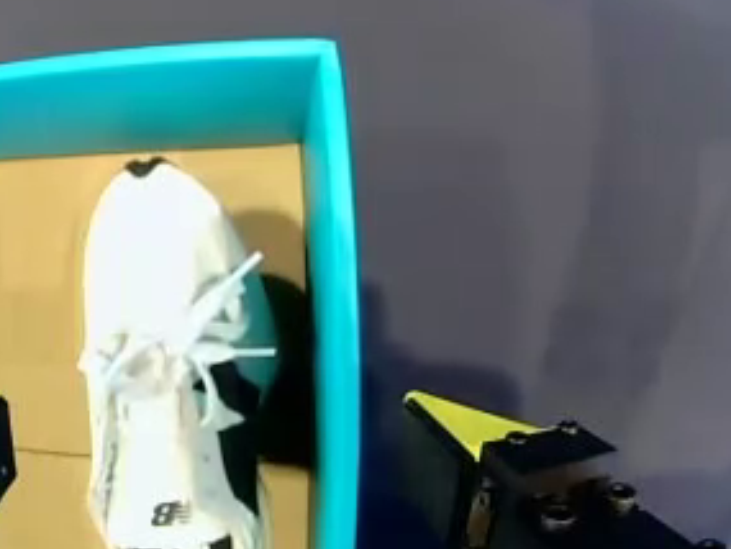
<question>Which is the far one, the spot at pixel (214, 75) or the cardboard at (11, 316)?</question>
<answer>the cardboard at (11, 316)</answer>
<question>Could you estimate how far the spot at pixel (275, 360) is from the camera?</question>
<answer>0.323 meters</answer>
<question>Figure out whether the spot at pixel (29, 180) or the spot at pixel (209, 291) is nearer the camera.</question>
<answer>the spot at pixel (209, 291)</answer>
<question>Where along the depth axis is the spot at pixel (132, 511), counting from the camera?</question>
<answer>0.215 meters</answer>
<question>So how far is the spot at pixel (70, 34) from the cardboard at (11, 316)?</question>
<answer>0.217 meters</answer>
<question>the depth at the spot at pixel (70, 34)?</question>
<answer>0.331 meters</answer>
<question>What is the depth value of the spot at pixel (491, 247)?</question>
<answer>0.376 meters</answer>
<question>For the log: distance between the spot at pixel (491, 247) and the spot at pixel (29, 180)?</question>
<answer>0.327 meters</answer>
